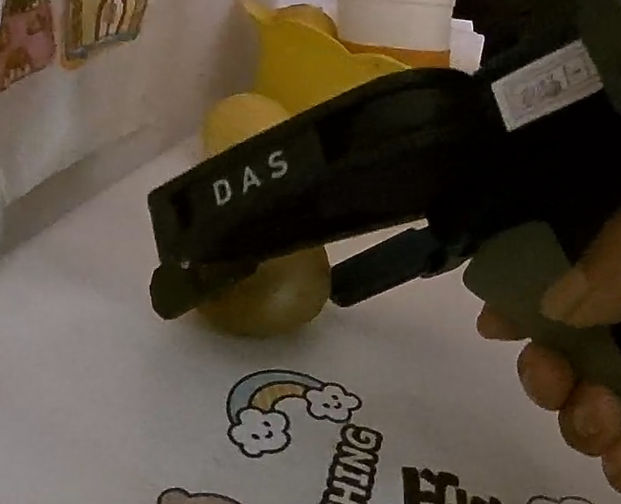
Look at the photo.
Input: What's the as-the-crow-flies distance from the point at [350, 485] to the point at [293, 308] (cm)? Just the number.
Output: 7.2
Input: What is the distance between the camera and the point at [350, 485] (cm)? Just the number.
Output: 19.7
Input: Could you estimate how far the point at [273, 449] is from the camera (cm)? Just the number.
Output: 20.3
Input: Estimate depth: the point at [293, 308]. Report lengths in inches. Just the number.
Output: 9.5
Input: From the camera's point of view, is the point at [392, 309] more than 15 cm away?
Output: Yes
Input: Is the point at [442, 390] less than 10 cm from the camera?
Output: No
